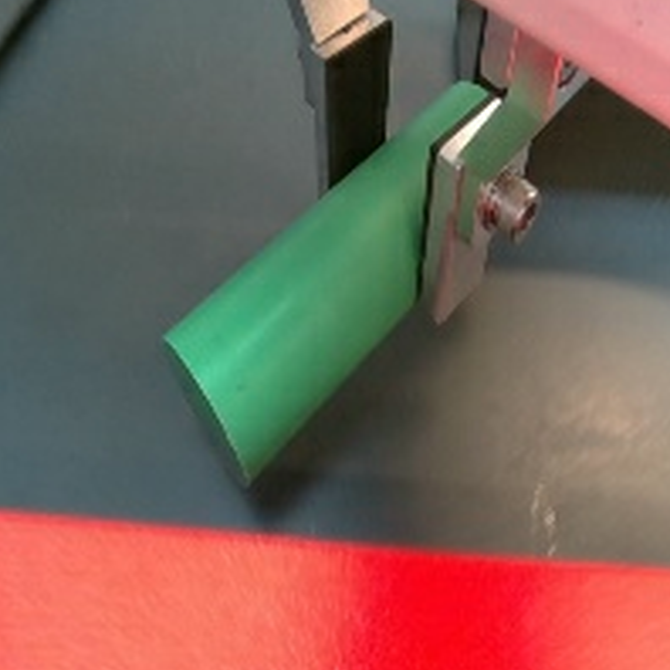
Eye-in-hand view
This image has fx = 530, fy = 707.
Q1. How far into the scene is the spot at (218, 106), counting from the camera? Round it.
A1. ~23 cm

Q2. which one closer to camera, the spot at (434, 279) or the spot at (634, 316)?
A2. the spot at (434, 279)

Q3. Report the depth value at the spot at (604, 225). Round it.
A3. ~19 cm

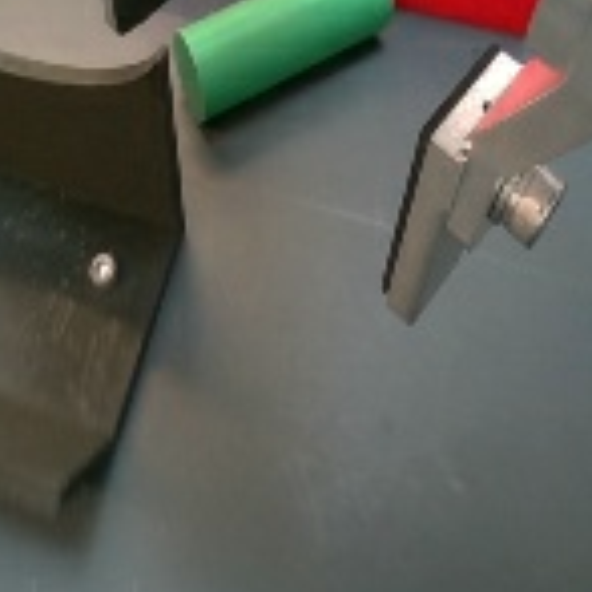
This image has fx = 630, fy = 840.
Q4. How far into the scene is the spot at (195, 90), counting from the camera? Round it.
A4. ~27 cm

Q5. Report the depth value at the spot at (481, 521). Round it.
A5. ~22 cm

